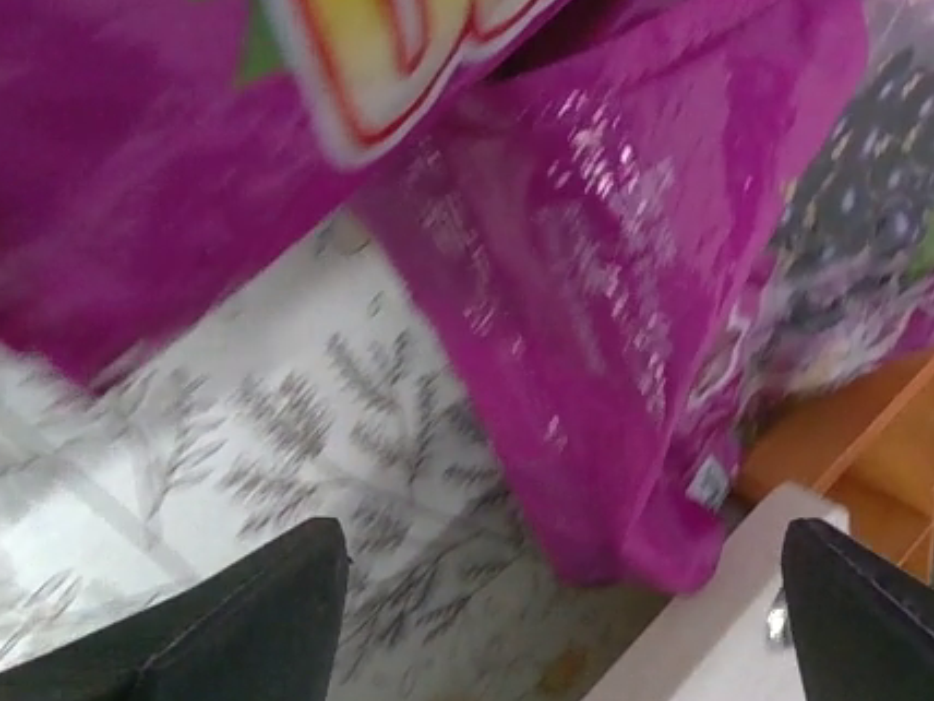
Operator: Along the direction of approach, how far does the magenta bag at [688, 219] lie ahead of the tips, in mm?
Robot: 27 mm
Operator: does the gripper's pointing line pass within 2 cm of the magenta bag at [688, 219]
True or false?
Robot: false
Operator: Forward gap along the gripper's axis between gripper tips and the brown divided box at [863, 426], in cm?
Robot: 8.2 cm
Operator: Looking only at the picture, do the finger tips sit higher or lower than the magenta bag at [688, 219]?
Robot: lower
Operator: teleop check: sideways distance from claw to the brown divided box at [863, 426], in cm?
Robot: right by 8.1 cm
